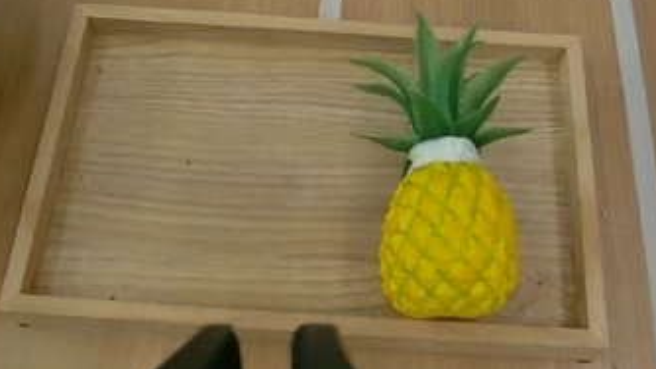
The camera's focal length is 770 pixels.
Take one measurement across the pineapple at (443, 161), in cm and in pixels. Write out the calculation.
Real span ≈ 11.9 cm
Opposite edges: (437, 41), (453, 317)
Apparent span = √((453 − 437)² + (317 − 41)²) = 276 px
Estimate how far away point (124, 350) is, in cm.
34.0
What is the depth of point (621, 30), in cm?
42.0
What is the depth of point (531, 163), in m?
0.375
